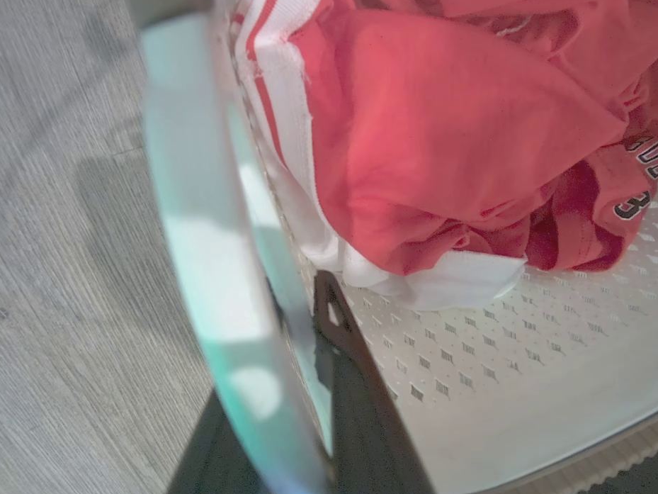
### Depth to the point at (71, 105), please. (in centimeters) No need to be exact. Write numbers in words.
Twenty-one centimetres

### Given the point at (549, 36) and the point at (509, 323), return the one closer to the camera.
The point at (549, 36)

### Depth estimate for the point at (158, 242), please. (in centimeters) No need to be exact. Write numbers in words.
Twenty-five centimetres

### How far into the scene is the point at (282, 75), counting from the camera? (in centimeters) No need to be exact. Write numbers in words.
Eleven centimetres

### Find the depth of the point at (6, 290). (in centimeters) No need to be exact. Write numbers in words.
Twenty-four centimetres

